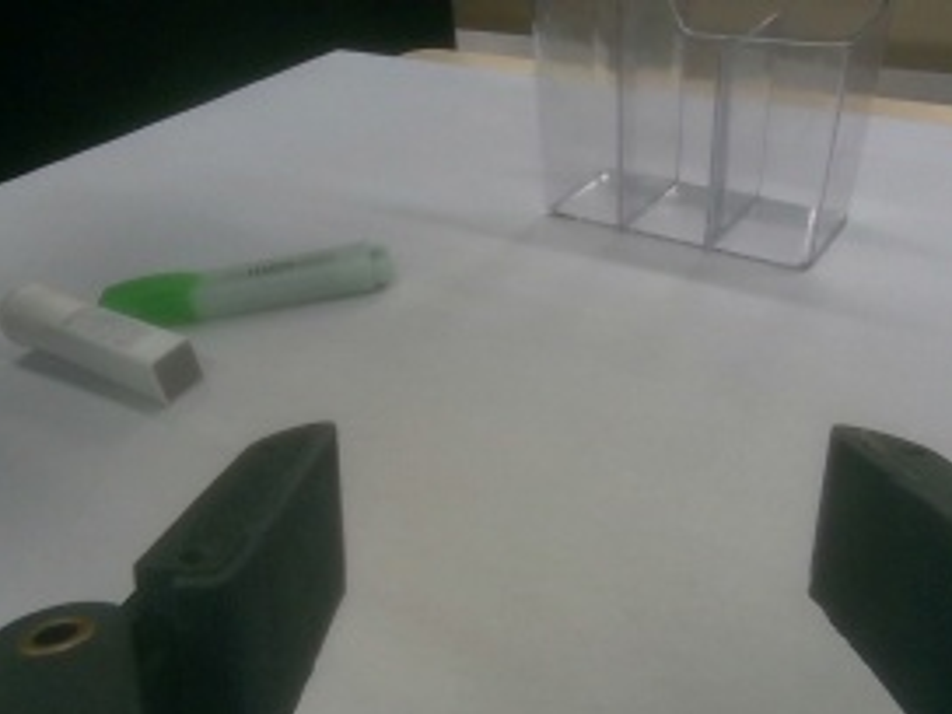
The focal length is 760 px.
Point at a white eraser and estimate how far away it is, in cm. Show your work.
Location: (127, 351)
Opposite edges: (88, 370), (110, 311)
Span in the image = sqrt((110 - 88)^2 + (370 - 311)^2) = 63 px
Actual span: about 2.3 cm
Distance = focal length * actual span / span in the image = 760 * 2.3 / 63 = 27.7 cm
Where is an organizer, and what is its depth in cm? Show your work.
Location: (705, 96)
Opposite edges: (544, 133), (862, 133)
Span in the image = 862 - 544 = 318 px
Actual span: about 13.0 cm
Distance = focal length * actual span / span in the image = 760 * 13.0 / 318 = 31.1 cm
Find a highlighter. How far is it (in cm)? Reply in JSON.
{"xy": [169, 299], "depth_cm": 31.4}
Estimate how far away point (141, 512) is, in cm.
23.4
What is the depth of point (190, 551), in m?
0.070
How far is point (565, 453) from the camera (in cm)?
23.8
